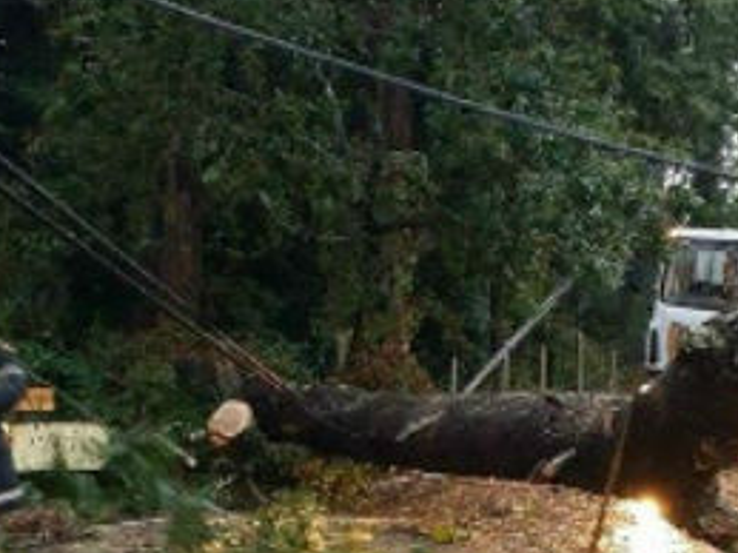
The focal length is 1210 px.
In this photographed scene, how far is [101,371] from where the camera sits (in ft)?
45.7

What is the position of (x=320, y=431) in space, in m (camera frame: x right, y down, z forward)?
(-0.32, 1.02, 7.90)

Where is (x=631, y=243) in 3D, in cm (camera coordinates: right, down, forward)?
(286, -35, 1337)

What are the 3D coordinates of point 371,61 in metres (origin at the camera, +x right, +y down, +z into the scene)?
(0.03, -2.25, 12.96)

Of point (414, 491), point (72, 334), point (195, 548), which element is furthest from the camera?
point (72, 334)

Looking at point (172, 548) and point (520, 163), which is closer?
point (172, 548)

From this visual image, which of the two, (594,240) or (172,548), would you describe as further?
(594,240)

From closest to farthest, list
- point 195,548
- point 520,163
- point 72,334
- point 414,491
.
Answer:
point 195,548 < point 414,491 < point 520,163 < point 72,334

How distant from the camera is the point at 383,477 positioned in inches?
441

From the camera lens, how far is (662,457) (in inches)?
244

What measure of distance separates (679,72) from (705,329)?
14.4 meters

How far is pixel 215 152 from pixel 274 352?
10.1 ft

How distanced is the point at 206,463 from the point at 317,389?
287 centimetres

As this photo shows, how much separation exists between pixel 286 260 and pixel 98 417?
4683mm

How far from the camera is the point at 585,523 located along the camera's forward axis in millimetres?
9762

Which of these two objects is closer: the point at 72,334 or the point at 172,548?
the point at 172,548

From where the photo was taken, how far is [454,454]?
7.13 metres

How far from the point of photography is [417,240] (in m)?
13.3

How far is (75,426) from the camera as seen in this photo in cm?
916

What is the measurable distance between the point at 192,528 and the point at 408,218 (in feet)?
20.3

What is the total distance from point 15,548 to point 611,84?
915 cm

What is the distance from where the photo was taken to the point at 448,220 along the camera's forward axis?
13292mm

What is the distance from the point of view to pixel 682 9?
19131mm
